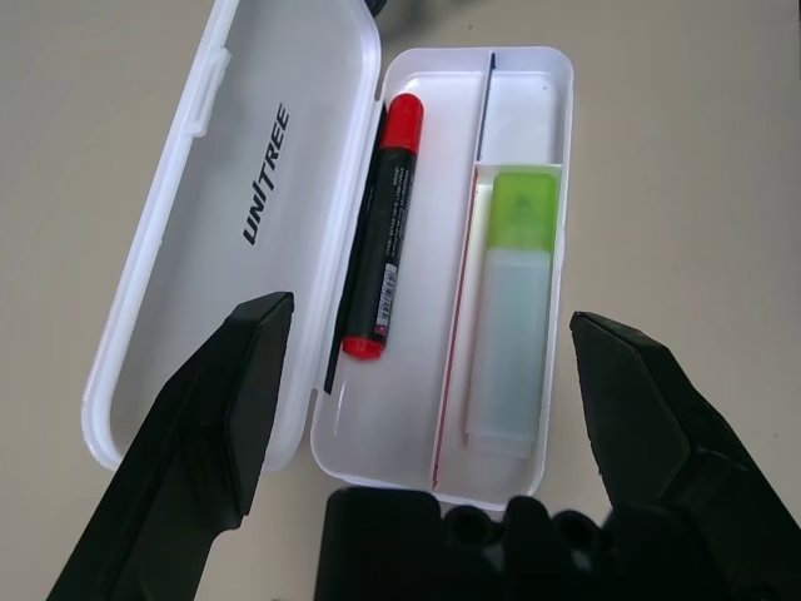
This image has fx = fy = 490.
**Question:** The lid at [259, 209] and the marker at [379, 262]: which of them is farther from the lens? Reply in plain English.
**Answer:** Looks like the marker.

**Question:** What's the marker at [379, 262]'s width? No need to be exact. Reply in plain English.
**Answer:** Close to 15 millimetres.

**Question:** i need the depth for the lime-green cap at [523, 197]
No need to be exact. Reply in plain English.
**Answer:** About 202 millimetres.

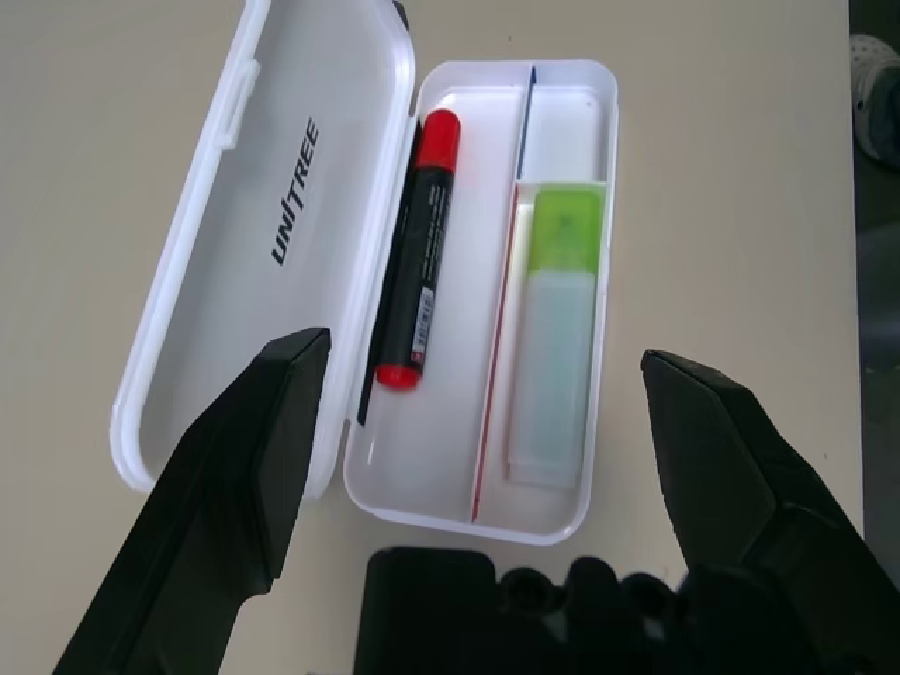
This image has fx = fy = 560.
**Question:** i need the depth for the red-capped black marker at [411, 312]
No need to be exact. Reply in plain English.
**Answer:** About 212 millimetres.

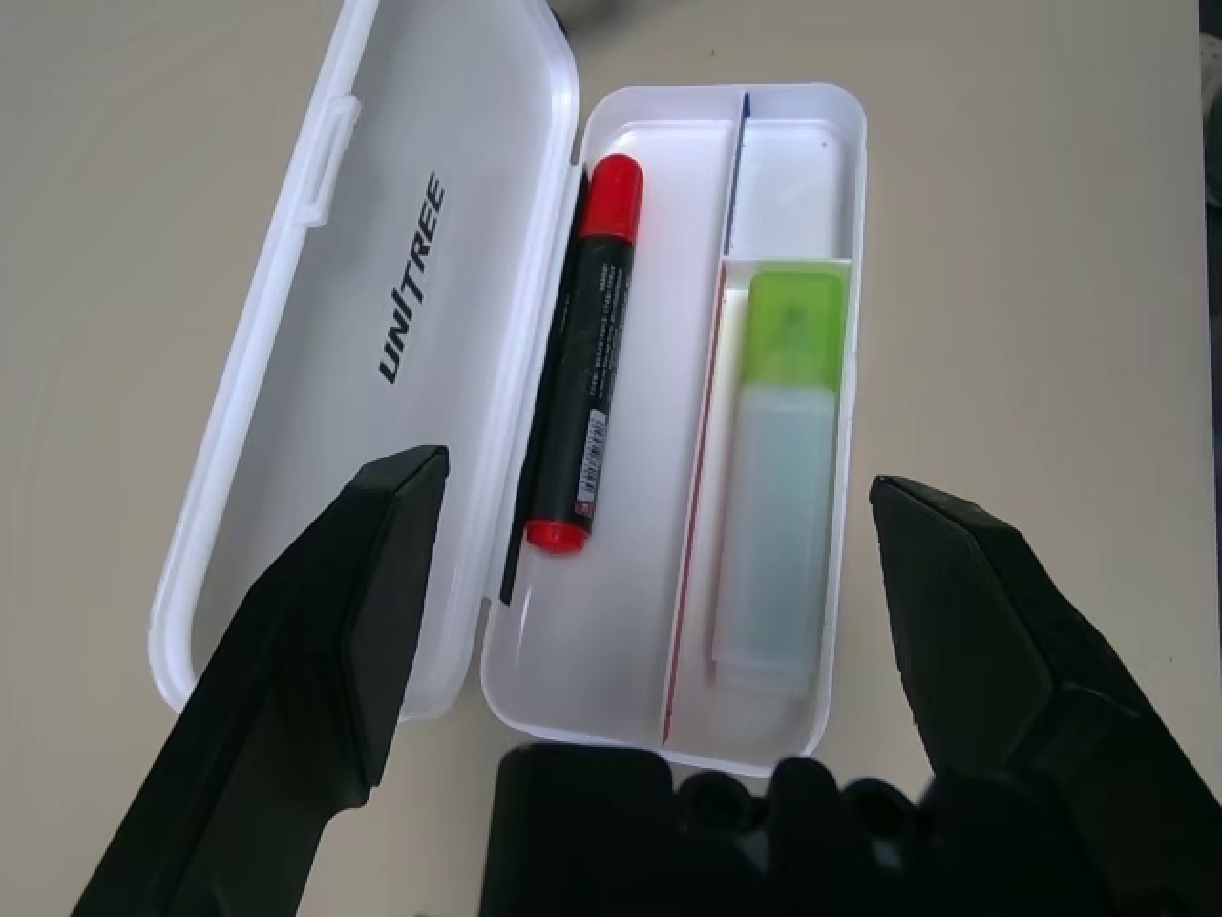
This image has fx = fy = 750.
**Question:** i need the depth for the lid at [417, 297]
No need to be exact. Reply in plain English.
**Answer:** About 180 millimetres.

